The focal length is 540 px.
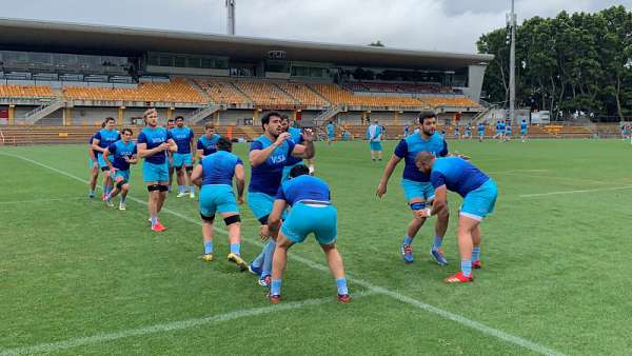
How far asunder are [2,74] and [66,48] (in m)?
6.24

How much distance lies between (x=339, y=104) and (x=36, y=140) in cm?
2809

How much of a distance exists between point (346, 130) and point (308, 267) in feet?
144

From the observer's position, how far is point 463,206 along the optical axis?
5.88 m

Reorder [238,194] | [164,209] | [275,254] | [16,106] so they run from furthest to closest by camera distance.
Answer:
[16,106], [164,209], [238,194], [275,254]

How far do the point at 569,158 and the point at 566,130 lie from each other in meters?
38.3

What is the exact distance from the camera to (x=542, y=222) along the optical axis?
9.26 metres

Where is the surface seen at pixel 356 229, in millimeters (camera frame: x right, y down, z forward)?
(655, 826, 8703)

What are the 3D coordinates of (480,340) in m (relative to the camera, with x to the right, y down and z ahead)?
(1.29, 1.27, 4.21)

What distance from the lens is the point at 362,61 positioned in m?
60.1

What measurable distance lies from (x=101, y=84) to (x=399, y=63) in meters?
32.4

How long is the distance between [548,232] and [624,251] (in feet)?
4.42

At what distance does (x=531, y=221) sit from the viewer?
938cm

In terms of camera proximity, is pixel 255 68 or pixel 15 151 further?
pixel 255 68

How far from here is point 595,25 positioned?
65.8 meters

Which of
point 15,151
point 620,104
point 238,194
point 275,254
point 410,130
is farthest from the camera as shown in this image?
point 620,104

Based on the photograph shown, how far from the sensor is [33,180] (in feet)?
50.6

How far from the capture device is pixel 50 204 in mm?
11125

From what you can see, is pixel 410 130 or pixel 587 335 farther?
pixel 410 130

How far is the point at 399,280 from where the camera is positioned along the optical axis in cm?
586

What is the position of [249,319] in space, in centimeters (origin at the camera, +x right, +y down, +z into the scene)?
(-58, 123, 467)

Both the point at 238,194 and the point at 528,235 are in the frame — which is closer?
the point at 238,194

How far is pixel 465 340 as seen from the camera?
166 inches
